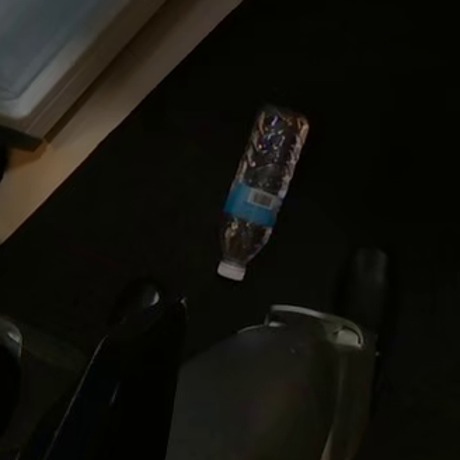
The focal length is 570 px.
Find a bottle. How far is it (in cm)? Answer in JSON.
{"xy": [269, 159], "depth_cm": 64.1}
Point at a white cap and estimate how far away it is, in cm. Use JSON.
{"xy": [230, 271], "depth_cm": 64.7}
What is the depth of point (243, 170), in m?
0.64
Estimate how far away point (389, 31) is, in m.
0.65
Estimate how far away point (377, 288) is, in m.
0.64
